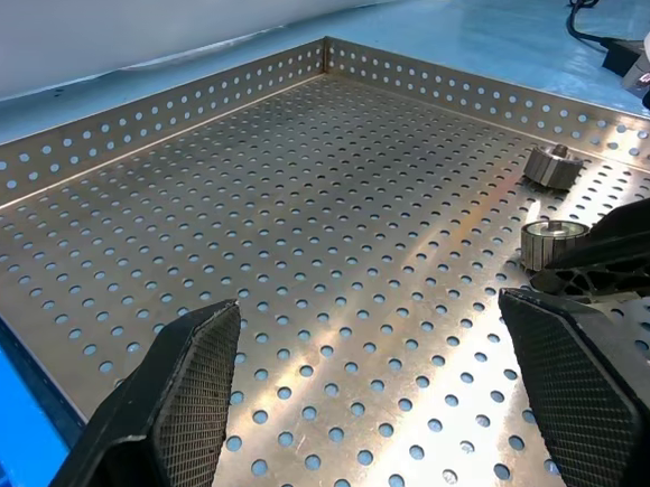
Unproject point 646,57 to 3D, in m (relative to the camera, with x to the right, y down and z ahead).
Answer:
(0.142, -0.082, 0.192)

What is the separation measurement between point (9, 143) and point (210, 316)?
0.315m

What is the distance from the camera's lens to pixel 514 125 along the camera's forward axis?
0.404 meters

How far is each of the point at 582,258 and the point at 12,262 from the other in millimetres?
328

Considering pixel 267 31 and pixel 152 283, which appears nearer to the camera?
pixel 152 283

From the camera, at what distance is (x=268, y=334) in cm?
22.8

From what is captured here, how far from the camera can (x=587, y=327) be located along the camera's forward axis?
0.075 metres

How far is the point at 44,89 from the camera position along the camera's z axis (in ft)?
1.625

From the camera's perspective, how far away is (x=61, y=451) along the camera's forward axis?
0.130 m

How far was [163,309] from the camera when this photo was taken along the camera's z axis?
0.242 m

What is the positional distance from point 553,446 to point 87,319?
0.232 meters

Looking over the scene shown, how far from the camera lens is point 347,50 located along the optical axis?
492 mm

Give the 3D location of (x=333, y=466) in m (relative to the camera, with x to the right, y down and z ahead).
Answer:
(0.003, 0.090, 0.176)

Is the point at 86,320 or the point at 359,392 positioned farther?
the point at 86,320

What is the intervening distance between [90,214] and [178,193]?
62mm

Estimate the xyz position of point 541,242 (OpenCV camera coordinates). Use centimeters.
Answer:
(12.1, -0.1, 24.5)

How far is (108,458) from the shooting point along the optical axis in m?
0.058

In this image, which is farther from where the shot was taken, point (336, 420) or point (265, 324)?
point (265, 324)

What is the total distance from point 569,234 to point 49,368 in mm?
279

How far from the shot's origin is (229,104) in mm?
438

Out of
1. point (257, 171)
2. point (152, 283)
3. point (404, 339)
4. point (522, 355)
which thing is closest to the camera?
point (522, 355)

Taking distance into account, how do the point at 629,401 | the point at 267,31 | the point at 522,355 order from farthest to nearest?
the point at 267,31 → the point at 522,355 → the point at 629,401

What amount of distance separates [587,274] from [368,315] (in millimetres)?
113
